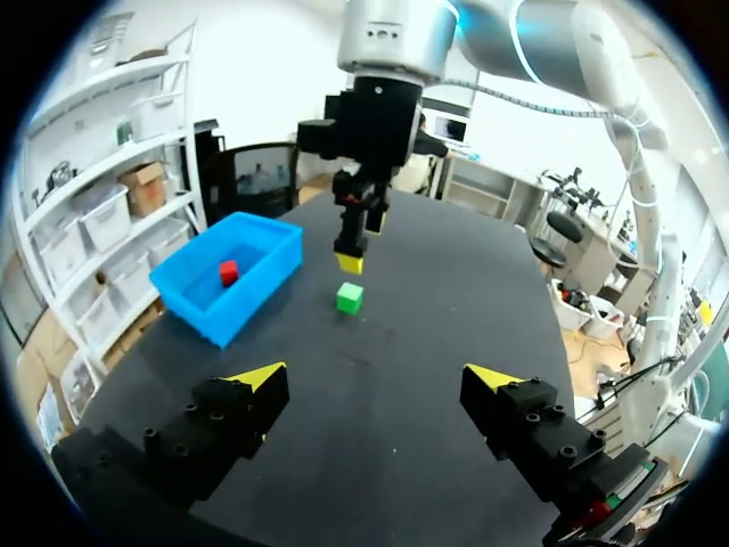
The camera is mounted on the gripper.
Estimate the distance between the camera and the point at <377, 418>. Around 23 cm.
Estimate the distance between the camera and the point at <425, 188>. Around 213 cm.
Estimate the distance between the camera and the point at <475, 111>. Around 225 cm.
